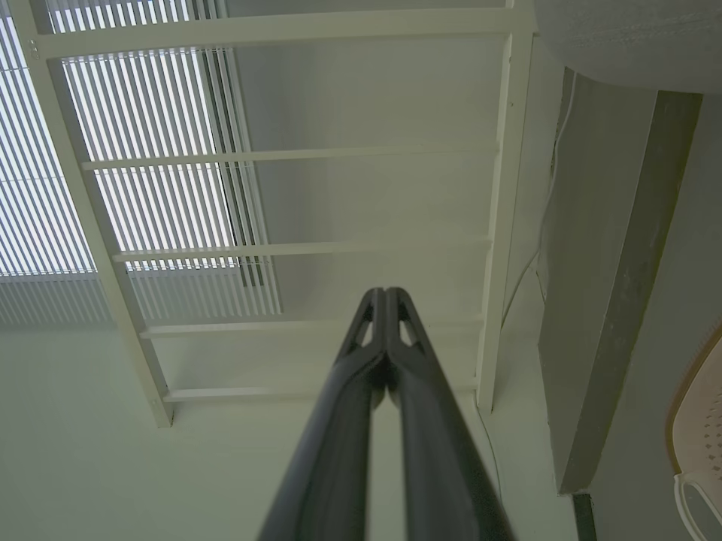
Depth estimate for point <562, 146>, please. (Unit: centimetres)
71.9
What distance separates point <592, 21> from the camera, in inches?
10.3
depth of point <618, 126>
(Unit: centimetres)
56.4
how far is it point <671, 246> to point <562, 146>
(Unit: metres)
0.283
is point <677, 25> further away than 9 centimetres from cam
yes
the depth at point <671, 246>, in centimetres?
55.2
